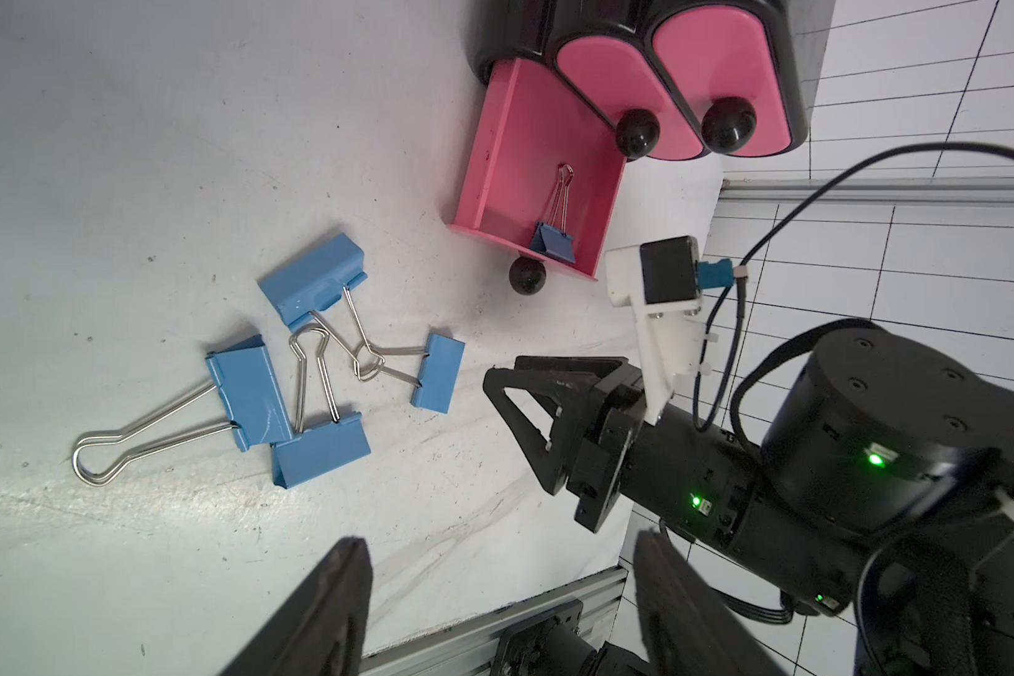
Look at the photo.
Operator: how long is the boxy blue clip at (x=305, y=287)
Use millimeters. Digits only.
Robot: 52
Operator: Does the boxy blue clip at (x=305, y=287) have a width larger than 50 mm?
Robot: no
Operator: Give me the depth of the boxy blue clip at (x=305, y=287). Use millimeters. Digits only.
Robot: 219
